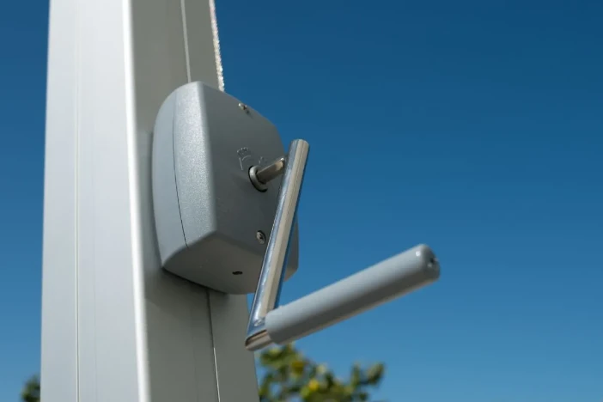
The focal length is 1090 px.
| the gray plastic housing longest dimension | 13.0cm |
